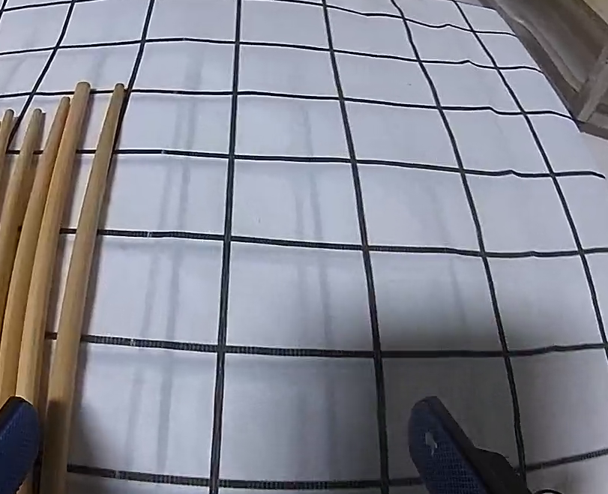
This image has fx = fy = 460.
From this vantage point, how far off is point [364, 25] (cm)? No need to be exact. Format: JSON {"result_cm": 24}
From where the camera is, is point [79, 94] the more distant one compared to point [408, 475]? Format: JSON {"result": true}
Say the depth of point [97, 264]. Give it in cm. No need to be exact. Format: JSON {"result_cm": 14}
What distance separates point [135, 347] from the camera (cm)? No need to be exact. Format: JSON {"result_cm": 13}
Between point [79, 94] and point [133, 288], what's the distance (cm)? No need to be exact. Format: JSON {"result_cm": 10}
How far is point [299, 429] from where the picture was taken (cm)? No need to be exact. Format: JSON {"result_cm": 12}
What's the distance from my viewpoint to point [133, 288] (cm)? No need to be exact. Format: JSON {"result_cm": 14}
